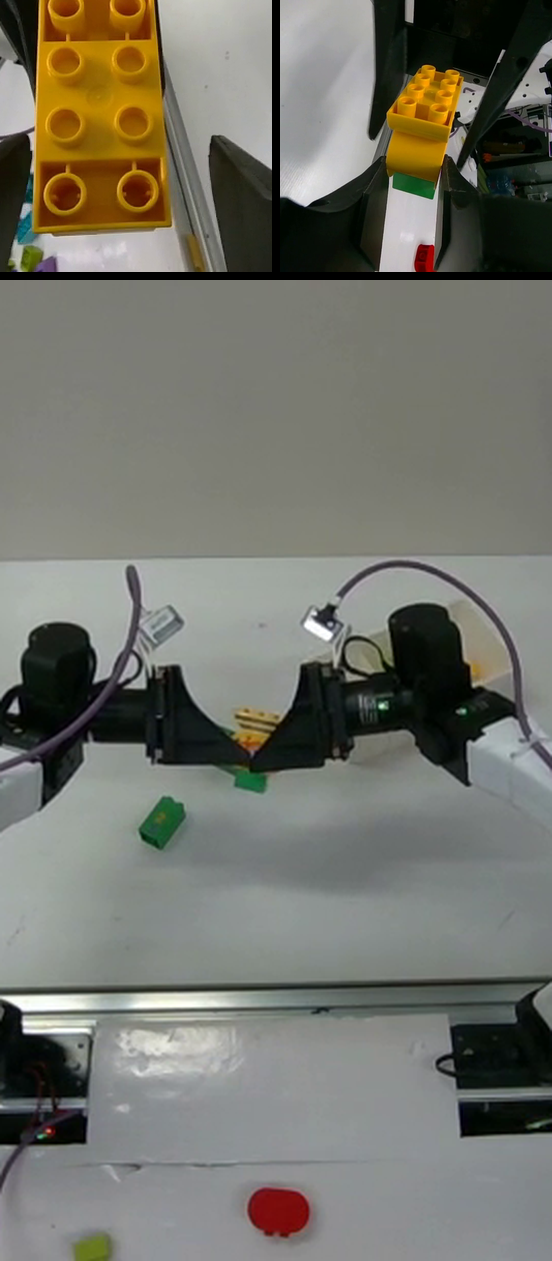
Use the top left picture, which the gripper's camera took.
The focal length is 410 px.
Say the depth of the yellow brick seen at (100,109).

97 millimeters

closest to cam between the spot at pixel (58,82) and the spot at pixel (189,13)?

the spot at pixel (58,82)

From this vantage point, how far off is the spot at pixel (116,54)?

97 millimeters

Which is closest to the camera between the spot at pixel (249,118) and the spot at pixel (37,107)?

the spot at pixel (37,107)

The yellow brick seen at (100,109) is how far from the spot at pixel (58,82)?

12 millimeters

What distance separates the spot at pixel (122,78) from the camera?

97 millimeters

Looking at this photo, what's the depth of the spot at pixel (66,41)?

100 millimeters

